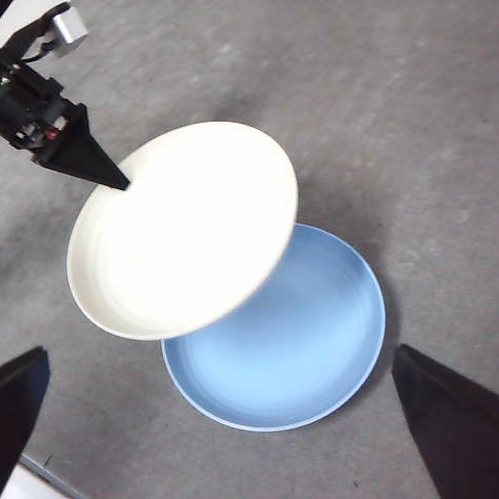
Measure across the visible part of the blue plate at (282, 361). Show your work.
Physical size ≈ 18.7 cm
Opposite edges: (204, 414), (371, 270)
Size in the image = √((371 − 204)² + (414 − 270)²) = 221 px
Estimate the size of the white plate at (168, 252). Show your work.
Physical size ≈ 19.4 cm
Opposite edges: (93, 322), (274, 141)
Size in the image = √((274 − 93)² + (322 − 141)²) = 256 px
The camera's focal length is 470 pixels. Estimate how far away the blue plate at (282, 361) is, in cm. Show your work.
Depth = focal length × physical size / size in the image = 470 × 18.7 / 221 = 39.8 cm
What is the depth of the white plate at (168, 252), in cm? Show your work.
Depth = focal length × physical size / size in the image = 470 × 19.4 / 256 = 35.6 cm
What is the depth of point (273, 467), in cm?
37.1
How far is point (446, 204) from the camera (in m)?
0.45
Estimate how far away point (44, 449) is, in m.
0.43
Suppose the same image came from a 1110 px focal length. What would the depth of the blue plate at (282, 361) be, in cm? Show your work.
Depth = focal length × physical size / size in the image = 1110 × 18.7 / 221 = 93.9 cm
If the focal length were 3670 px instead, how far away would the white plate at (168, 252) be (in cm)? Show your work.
Depth = focal length × physical size / size in the image = 3670 × 19.4 / 256 = 278.1 cm
